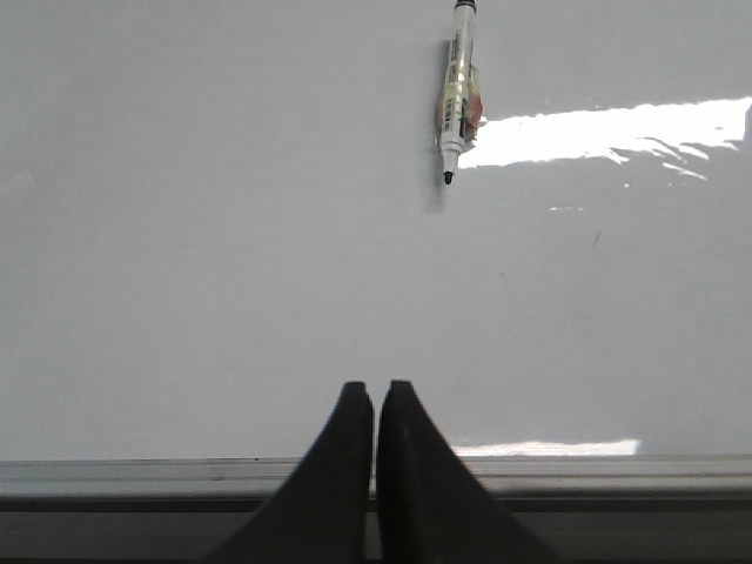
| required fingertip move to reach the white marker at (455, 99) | 5.5 centimeters right; 3.7 centimeters up; 28.5 centimeters forward |
